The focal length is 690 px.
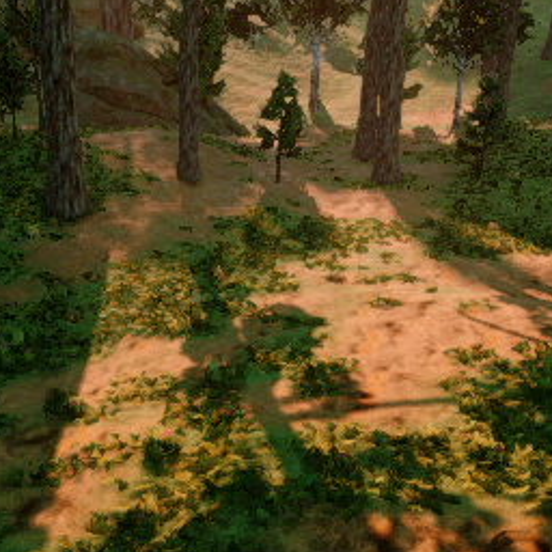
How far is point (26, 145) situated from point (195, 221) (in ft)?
24.3

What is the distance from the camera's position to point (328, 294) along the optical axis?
16075 millimetres

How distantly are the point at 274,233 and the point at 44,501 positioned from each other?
13.8 metres

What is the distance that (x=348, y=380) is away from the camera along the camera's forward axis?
37.6 ft

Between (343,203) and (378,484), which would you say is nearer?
(378,484)

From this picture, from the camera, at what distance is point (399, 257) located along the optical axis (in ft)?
66.7

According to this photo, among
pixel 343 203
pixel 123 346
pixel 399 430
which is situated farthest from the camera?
pixel 343 203

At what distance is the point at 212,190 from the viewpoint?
24.0 m

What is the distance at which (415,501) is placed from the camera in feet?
26.3

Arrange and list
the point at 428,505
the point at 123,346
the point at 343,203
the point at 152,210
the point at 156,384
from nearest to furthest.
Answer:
1. the point at 428,505
2. the point at 156,384
3. the point at 123,346
4. the point at 152,210
5. the point at 343,203

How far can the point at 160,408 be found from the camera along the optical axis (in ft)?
34.5

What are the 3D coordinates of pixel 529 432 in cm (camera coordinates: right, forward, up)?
(337, 949, -217)

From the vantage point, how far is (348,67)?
156ft

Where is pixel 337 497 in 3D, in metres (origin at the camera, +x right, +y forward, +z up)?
(0.73, 8.01, -2.66)

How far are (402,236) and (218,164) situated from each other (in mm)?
8353

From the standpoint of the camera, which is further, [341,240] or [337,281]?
[341,240]

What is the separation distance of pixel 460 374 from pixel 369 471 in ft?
11.1

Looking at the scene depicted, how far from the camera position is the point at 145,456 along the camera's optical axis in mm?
8987

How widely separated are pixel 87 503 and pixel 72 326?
6594 mm

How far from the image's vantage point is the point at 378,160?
2803cm

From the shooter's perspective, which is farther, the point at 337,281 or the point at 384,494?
the point at 337,281

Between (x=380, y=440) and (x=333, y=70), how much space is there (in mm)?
41014

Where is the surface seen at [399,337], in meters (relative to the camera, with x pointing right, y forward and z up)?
(2.28, 13.36, -1.26)
